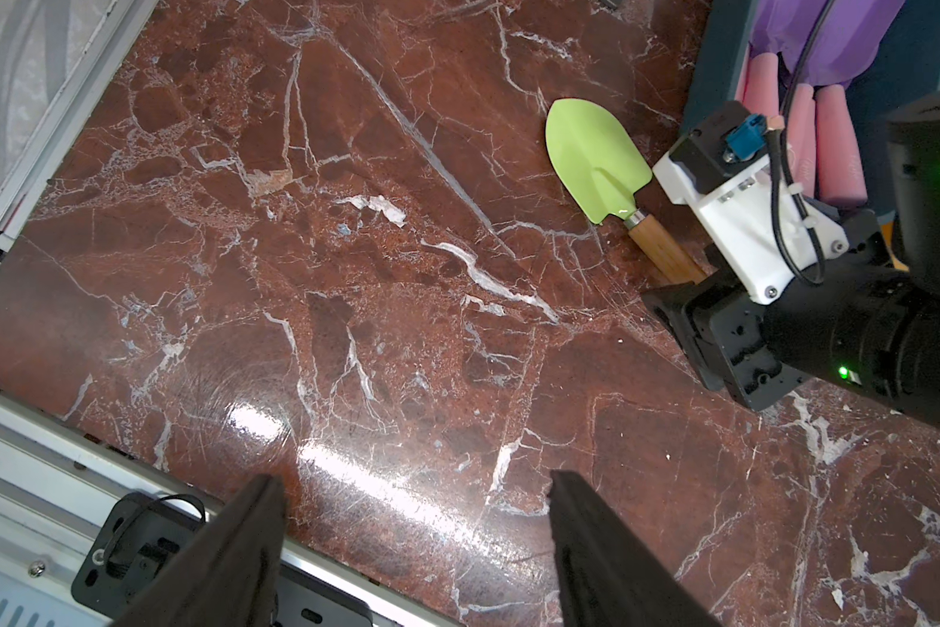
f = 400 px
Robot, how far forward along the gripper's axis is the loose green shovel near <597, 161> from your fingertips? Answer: Around 27.2 centimeters forward.
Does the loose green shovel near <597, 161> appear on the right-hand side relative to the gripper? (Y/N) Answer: Y
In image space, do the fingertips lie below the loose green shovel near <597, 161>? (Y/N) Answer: Y.
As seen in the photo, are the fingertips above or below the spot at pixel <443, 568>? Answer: In the photo, the fingertips are above the spot at pixel <443, 568>.
